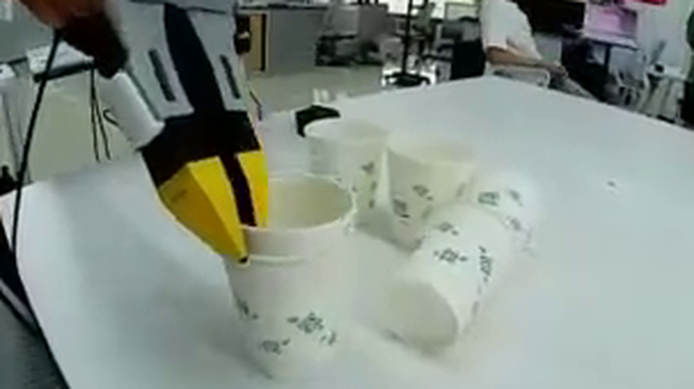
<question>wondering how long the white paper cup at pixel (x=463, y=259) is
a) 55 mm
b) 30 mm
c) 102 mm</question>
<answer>c</answer>
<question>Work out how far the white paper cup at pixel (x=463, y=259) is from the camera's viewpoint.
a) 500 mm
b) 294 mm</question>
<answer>b</answer>
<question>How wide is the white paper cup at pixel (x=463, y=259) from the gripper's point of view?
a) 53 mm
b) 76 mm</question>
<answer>a</answer>
